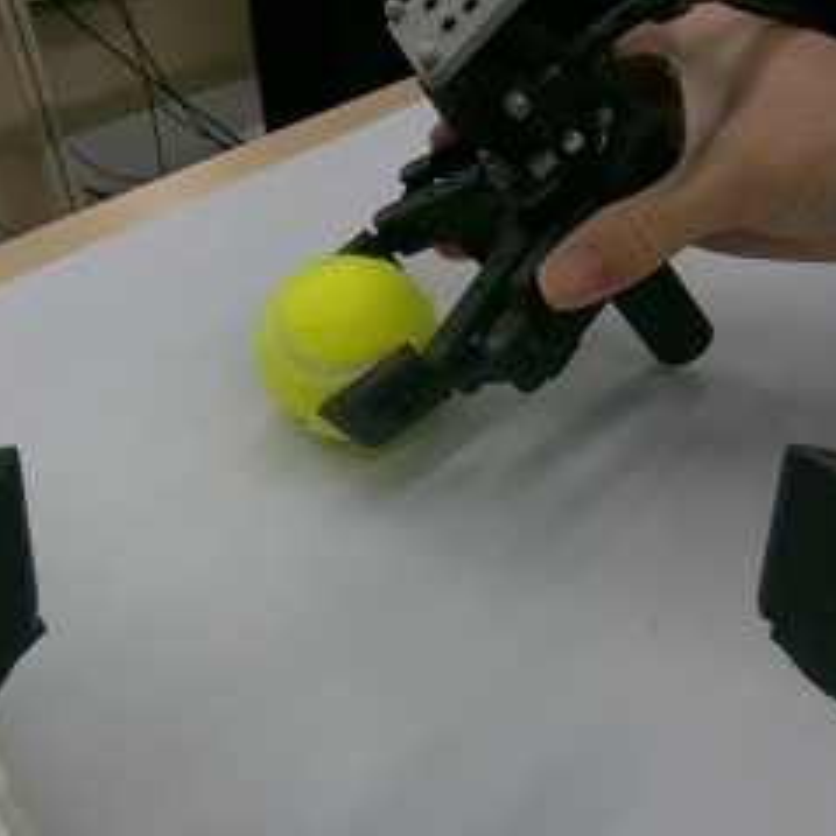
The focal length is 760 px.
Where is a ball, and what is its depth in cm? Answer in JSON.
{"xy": [348, 341], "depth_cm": 24.9}
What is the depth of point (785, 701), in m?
0.201
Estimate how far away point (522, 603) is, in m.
0.230
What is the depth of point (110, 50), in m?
1.580
